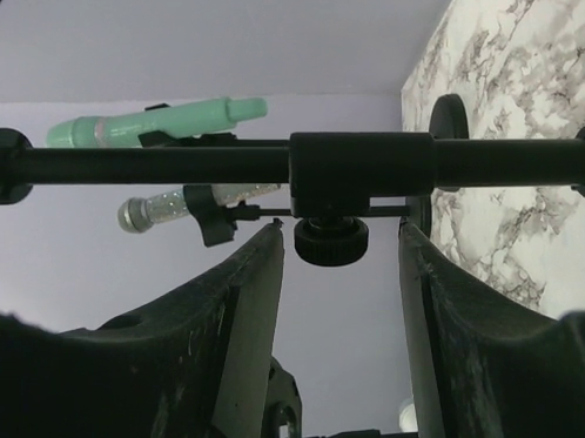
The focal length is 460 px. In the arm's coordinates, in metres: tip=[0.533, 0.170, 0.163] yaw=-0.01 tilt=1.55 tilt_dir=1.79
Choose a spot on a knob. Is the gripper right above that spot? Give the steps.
Knob: at (334, 240)
Where the gripper would land: right of the picture
Offset right in the picture: about 0.015 m (as if seen from straight overhead; perspective puts the point's pixel left of the landing spot)
Offset up in the picture: about -0.008 m
Picture right, in the arm's axes = (cos(yaw), sin(yaw)) = (cos(-0.01), sin(-0.01)) = (1.000, -0.010)
Picture up, in the arm's axes = (-sin(yaw), cos(yaw)) = (0.010, 1.000)
Move = offset right * picture right + offset up * picture up = 0.015 * (1.000, -0.010) + (-0.008) * (0.010, 1.000) = (0.015, -0.008) m
Goal = tip + move = (0.533, 0.170) + (0.015, -0.008) = (0.548, 0.162) m
Distance to move = sqrt(0.015^2 + (-0.008)^2) = 0.017 m
Lined up (within 0.02 m)? 0.017 < 0.02, so yes
